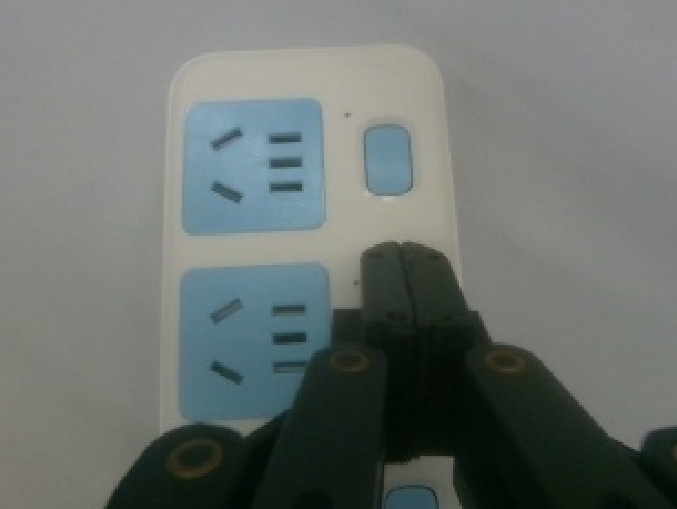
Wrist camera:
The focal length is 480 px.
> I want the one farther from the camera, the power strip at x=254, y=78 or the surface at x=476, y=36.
The surface at x=476, y=36
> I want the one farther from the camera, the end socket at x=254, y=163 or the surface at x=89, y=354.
The surface at x=89, y=354
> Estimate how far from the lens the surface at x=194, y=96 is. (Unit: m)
0.124m
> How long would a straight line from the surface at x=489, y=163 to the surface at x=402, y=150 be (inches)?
1.7in
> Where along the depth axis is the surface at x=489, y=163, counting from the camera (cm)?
14.8cm
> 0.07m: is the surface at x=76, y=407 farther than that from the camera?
Yes
